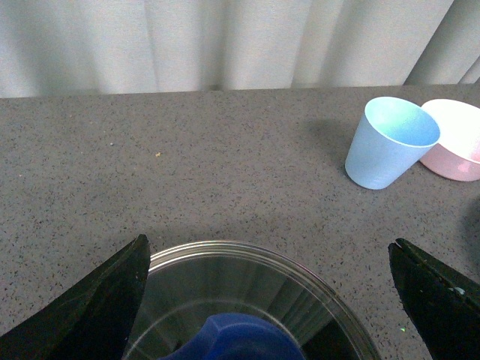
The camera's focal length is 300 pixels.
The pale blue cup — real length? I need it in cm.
about 10.2 cm

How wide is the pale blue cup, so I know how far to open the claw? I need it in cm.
about 7.0 cm

